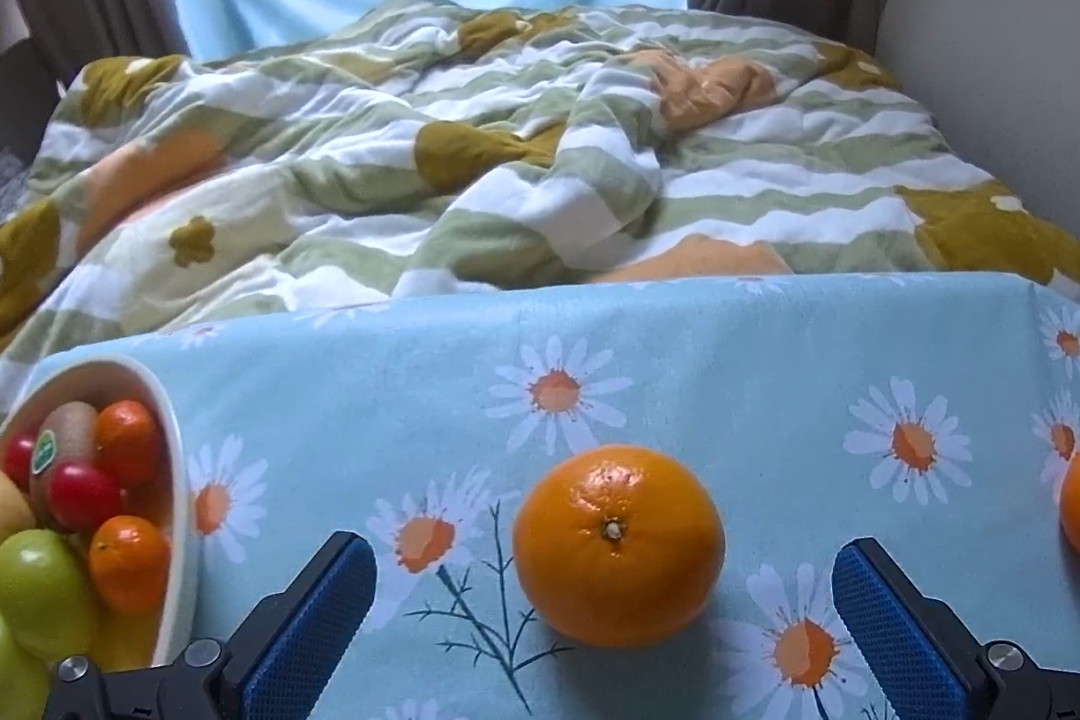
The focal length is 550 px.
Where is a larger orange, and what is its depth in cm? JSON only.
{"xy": [618, 537], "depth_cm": 12.7}
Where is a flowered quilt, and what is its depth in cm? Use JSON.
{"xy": [431, 147], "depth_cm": 53.7}
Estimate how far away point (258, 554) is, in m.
0.163
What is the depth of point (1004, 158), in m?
0.689
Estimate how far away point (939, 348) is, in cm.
22.3
